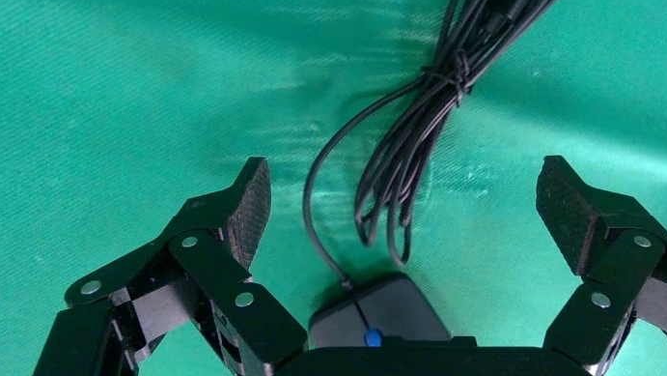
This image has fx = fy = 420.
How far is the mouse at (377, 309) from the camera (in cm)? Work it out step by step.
Physical size ≈ 5.8 cm
Edges: (314, 315), (431, 305)
Size in pixels = √((431 − 314)² + (315 − 305)²) = 117 px
Distance = focal length × physical size / size in pixels = 420 × 5.8 / 117 = 20.8 cm
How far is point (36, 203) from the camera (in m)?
0.16
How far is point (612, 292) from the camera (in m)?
0.08
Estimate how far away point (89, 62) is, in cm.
14.8
